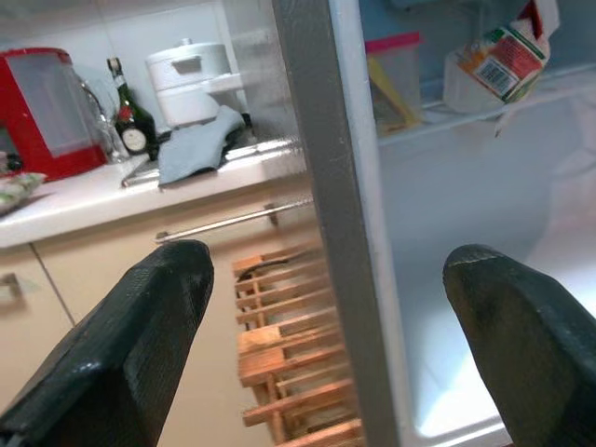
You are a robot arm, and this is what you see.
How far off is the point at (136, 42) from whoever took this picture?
933 millimetres
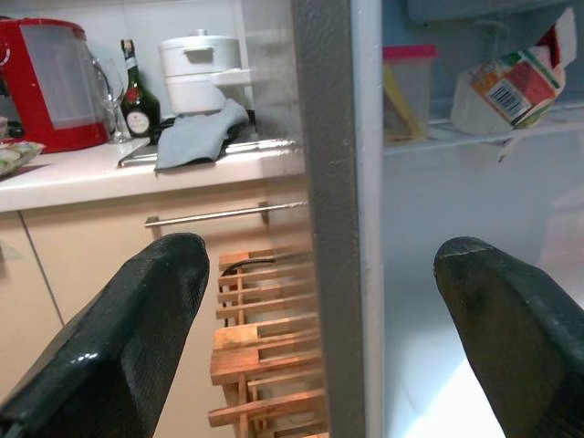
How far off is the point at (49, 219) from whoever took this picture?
585 millimetres
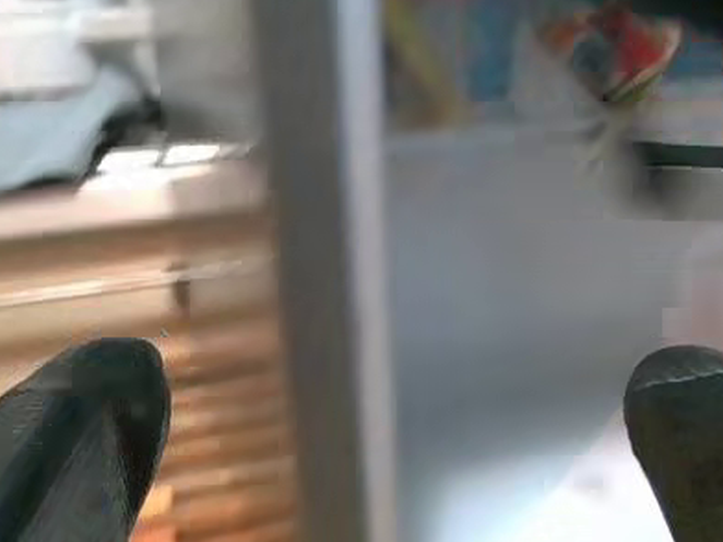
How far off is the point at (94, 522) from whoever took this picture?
75 millimetres
